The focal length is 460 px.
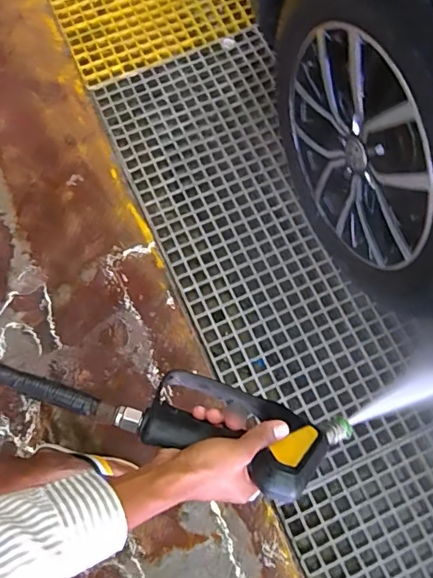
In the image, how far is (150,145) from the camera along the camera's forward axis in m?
1.27

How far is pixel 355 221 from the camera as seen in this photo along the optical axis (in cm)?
97.0

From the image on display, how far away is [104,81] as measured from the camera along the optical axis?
1.33 m

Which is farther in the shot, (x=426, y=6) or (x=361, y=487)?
(x=361, y=487)

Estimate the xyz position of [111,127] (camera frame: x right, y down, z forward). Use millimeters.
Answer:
(-292, -449, 1284)

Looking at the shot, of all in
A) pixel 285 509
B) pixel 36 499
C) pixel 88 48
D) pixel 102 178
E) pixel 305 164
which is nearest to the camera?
pixel 36 499

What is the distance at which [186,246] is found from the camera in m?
1.18

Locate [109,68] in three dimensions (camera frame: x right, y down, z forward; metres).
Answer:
(-0.310, -0.638, 1.341)

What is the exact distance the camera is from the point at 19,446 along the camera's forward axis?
1.03 metres

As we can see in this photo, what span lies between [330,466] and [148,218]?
74.2 cm

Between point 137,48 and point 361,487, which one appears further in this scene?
point 137,48

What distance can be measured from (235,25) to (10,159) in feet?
2.49

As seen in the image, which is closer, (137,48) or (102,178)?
(102,178)

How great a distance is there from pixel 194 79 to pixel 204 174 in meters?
0.32

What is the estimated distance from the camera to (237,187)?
123.2 centimetres

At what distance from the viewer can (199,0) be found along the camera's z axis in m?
1.41

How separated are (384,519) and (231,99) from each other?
1123 millimetres

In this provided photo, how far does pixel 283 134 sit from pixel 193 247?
404 mm

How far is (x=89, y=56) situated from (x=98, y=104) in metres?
0.17

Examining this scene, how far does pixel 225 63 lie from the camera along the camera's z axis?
4.398 ft

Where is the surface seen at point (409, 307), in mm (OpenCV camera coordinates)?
(373, 36, 895)

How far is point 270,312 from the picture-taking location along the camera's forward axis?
1.13 metres

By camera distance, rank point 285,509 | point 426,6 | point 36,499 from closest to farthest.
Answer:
point 36,499 → point 426,6 → point 285,509
